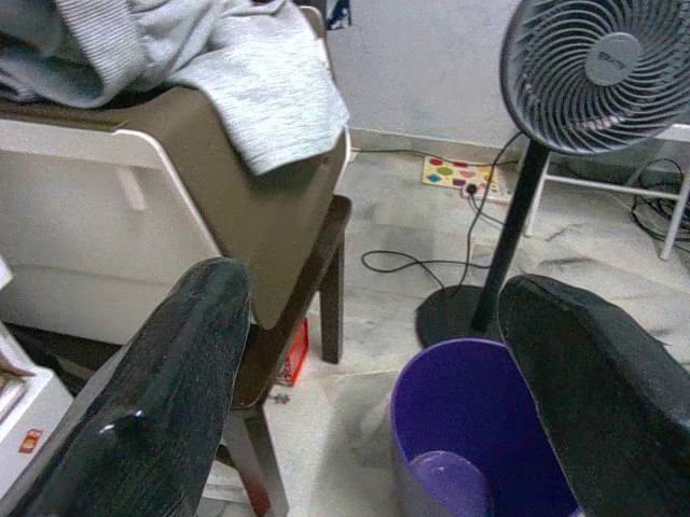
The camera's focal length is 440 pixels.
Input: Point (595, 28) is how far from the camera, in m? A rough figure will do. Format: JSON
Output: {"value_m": 0.54}
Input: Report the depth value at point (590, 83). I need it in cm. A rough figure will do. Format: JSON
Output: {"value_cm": 58}
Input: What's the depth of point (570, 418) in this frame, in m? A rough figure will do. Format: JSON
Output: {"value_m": 0.08}
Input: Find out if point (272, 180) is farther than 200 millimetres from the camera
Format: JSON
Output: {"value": true}
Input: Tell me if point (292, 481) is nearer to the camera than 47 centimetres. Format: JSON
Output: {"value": false}
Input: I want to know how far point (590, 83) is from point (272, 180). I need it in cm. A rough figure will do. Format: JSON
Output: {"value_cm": 47}
